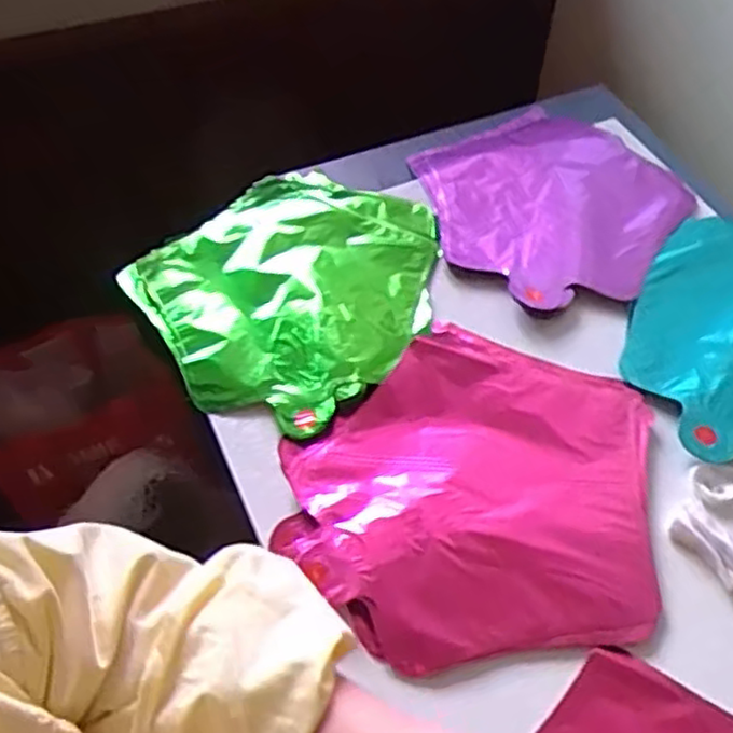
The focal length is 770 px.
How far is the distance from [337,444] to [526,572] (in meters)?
0.15

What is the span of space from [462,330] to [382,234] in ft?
0.41

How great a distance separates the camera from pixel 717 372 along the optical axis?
580 mm

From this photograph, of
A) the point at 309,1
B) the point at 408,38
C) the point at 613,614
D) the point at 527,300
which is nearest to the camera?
the point at 613,614

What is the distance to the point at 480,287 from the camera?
649 mm

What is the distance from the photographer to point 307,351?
1.960ft

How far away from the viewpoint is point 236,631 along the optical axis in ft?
1.15

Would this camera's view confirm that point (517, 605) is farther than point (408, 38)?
No

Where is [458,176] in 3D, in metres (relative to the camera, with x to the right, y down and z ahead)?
(0.089, -0.183, 0.741)

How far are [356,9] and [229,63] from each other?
209mm

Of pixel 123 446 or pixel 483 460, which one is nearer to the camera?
pixel 483 460

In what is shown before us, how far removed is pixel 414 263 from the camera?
0.66 metres

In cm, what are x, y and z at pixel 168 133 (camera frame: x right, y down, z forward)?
(-34.4, -40.6, 133.8)

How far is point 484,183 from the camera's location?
0.73 m

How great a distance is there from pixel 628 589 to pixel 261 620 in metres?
0.25

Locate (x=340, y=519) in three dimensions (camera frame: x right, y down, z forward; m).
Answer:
(-0.017, 0.101, 0.509)

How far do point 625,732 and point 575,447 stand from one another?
0.604ft

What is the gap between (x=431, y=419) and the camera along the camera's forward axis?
561mm

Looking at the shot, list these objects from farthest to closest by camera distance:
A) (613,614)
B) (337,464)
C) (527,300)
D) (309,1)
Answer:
(309,1), (527,300), (337,464), (613,614)

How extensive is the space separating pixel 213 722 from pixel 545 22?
1.13 meters

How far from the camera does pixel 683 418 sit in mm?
555

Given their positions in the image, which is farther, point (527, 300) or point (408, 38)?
point (408, 38)

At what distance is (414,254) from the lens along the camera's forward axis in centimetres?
66.8
